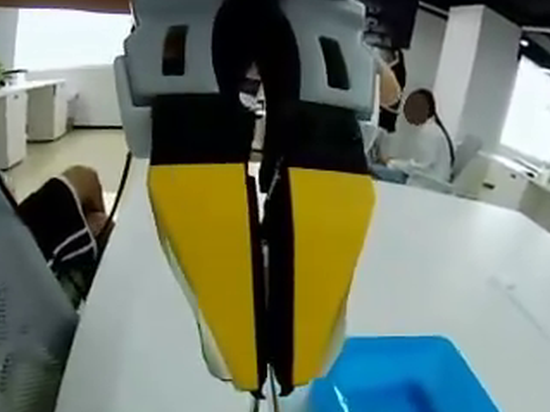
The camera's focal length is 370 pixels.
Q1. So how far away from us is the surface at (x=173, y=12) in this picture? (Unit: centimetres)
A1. That's 10.3 cm.

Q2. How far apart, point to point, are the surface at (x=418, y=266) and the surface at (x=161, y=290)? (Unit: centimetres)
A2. Best guess: 36.1 cm.

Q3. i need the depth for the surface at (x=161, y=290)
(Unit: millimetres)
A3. It's about 341 mm away.

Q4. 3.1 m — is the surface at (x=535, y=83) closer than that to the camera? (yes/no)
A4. No

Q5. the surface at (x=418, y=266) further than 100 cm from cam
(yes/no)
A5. No

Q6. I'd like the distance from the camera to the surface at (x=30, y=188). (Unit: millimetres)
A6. Roughly 2311 mm from the viewpoint.

